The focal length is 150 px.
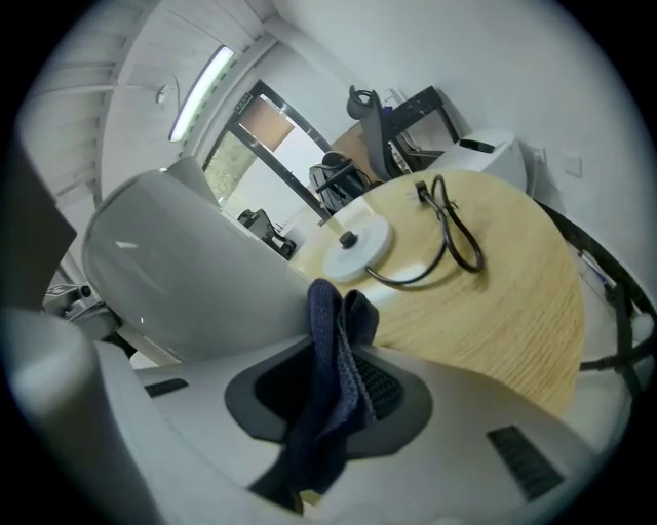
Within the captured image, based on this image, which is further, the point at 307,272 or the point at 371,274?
the point at 307,272

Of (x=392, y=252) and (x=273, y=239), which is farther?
(x=273, y=239)

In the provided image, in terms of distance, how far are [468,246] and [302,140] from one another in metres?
2.75

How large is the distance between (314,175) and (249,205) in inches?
95.79

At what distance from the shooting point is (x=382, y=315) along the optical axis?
0.507 ft

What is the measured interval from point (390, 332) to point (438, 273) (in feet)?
0.25

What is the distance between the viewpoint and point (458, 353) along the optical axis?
0.08 m

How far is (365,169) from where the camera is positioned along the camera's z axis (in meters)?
1.94

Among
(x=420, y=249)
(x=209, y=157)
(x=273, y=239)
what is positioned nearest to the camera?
(x=420, y=249)

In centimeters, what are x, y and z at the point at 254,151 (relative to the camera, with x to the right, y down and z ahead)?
(-129.3, -183.9, 213.7)

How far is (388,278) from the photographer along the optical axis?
7.09 inches

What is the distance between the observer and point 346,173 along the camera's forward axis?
714 millimetres

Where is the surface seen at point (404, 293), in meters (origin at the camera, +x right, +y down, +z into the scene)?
(0.078, 0.036, 0.151)

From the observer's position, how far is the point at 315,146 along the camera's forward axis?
210.7 cm

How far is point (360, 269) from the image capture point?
0.697 feet

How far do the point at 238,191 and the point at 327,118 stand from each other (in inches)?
81.14

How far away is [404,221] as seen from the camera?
0.726 feet
